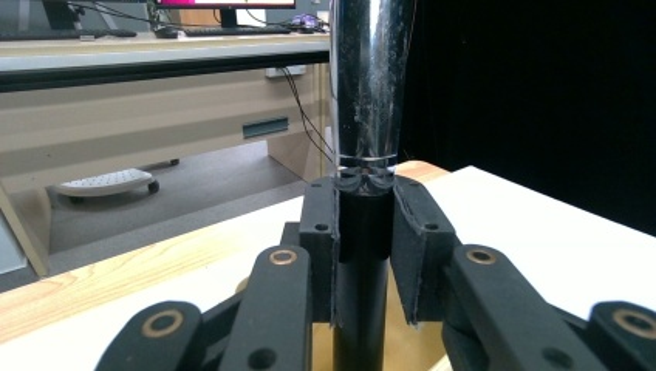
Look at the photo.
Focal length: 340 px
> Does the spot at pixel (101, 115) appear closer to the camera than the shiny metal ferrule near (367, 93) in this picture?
Nope
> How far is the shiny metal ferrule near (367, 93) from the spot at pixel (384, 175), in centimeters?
2.2 cm
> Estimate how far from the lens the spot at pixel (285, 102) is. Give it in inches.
56.8 in
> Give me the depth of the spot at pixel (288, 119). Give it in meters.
1.489 m
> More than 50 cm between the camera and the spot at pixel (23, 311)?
Nope
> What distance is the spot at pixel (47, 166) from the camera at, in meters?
1.066 m
